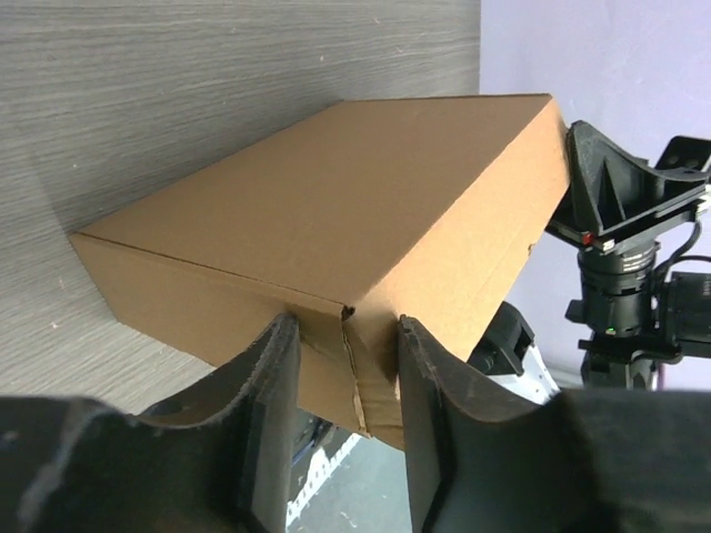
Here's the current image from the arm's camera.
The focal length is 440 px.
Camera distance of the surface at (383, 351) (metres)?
I'd say 0.139 metres.

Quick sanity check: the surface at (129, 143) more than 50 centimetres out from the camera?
no

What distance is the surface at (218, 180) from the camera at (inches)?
About 10.0 inches.

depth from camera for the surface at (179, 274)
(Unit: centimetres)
About 17.2 centimetres from the camera.

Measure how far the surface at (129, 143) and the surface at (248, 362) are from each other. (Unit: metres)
They're about 0.205 metres apart.

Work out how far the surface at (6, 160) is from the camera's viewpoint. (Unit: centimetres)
Around 20.1 centimetres.

